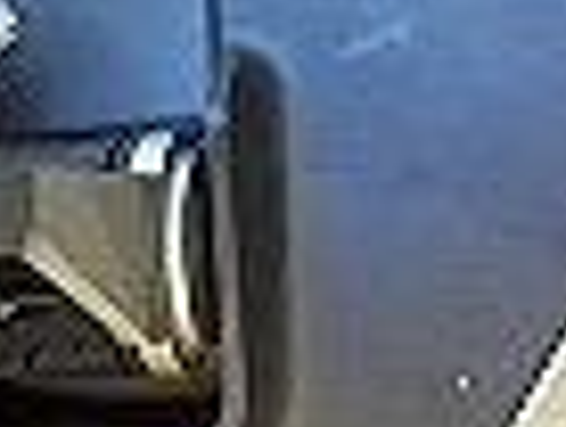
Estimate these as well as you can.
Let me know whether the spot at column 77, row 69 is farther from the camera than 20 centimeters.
yes
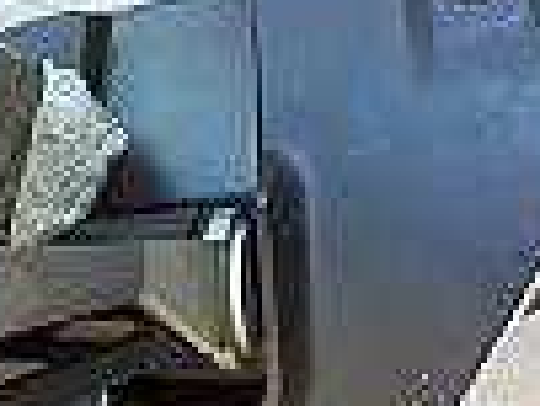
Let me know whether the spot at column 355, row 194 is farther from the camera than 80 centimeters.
no
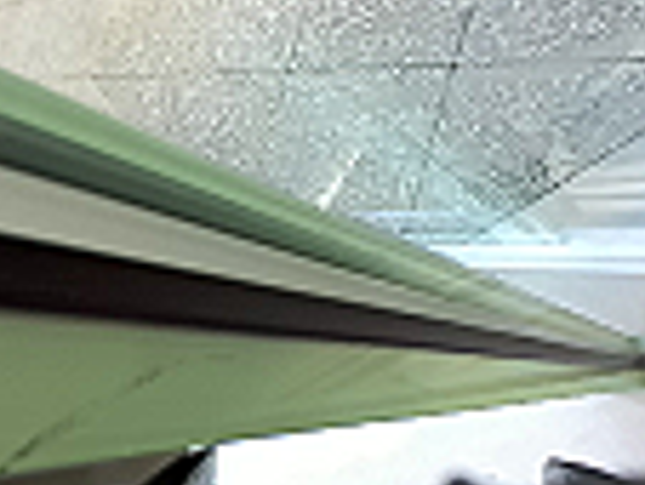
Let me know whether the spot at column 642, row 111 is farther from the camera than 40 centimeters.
yes
